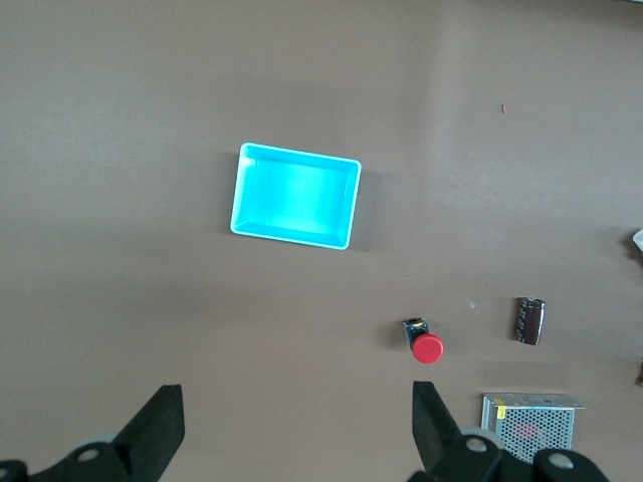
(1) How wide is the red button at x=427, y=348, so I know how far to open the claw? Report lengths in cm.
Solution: I'd estimate 3.9 centimetres.
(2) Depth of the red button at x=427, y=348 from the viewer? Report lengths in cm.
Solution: Somewhere near 48.4 centimetres.
